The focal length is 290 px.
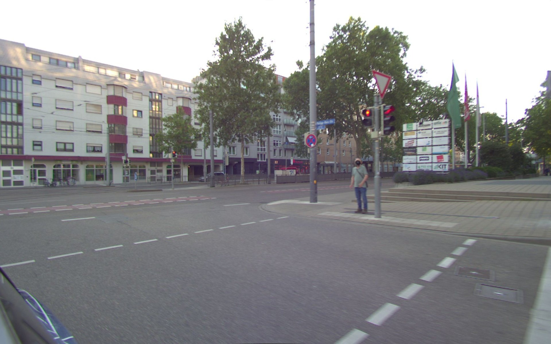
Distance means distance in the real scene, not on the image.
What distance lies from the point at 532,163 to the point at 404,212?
5488 cm

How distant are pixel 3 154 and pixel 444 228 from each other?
151 feet

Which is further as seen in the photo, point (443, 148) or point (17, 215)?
point (443, 148)

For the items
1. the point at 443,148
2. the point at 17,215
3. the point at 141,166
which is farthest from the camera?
the point at 141,166

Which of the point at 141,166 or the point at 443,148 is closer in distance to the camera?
the point at 443,148

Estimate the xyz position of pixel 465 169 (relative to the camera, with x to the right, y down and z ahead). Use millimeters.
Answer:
(14410, -122, 21198)

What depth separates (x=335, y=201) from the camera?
13569 millimetres

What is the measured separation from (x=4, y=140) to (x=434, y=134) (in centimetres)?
4554

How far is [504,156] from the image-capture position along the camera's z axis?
30109 millimetres

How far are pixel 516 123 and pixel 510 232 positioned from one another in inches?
3179

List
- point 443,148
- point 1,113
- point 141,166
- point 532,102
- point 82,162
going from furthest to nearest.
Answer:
1. point 532,102
2. point 141,166
3. point 82,162
4. point 1,113
5. point 443,148

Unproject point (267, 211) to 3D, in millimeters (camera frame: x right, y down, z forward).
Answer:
(-149, 1536, 11091)

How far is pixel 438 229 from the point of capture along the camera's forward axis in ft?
21.5

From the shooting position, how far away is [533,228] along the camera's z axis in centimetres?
601

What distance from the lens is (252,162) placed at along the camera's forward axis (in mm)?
61473

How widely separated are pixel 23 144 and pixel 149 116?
16434 millimetres

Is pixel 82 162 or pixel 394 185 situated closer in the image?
pixel 394 185

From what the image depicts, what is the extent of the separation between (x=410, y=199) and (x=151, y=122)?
4431 cm

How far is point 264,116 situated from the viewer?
23.9 meters

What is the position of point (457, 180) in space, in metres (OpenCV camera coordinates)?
(10.85, 0.52, 16.74)

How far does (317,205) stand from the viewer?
12.3 meters

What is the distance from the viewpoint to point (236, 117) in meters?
26.9

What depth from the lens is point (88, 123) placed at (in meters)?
40.6
